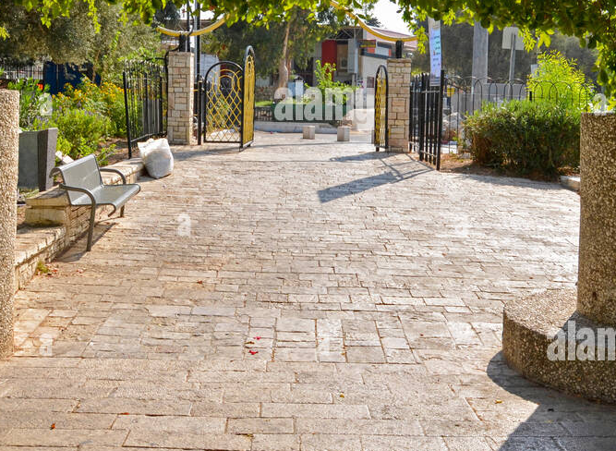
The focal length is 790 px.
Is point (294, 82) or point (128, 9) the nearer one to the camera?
point (128, 9)

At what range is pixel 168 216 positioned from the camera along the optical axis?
10.1 meters

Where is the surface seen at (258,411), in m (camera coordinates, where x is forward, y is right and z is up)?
(4.34, -0.26, -0.98)

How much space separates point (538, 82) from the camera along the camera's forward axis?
17146 millimetres

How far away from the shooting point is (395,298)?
266 inches

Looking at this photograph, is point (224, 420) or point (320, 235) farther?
point (320, 235)

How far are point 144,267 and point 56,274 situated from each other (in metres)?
0.80

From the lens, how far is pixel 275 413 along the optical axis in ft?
14.2

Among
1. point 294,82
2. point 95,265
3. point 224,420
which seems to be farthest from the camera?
point 294,82

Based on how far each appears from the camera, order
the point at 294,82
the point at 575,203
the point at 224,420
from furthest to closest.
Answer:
the point at 294,82
the point at 575,203
the point at 224,420

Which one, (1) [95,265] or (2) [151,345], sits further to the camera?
(1) [95,265]

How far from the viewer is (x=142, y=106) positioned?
16893 mm

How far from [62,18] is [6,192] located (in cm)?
2114

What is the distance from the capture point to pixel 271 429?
4106 millimetres

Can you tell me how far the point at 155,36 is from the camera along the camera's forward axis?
30.5 m

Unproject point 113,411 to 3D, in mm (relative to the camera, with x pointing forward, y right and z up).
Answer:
(4275, -1017, -964)

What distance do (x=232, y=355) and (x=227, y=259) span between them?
9.17 feet

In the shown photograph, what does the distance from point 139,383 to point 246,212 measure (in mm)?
5976

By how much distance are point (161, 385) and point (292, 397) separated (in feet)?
2.53

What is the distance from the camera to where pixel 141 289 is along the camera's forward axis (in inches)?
269

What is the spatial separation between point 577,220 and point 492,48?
58.0 metres

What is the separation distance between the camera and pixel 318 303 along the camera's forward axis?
654 centimetres

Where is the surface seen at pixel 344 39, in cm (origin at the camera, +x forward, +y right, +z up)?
(5495, 254, 1313)
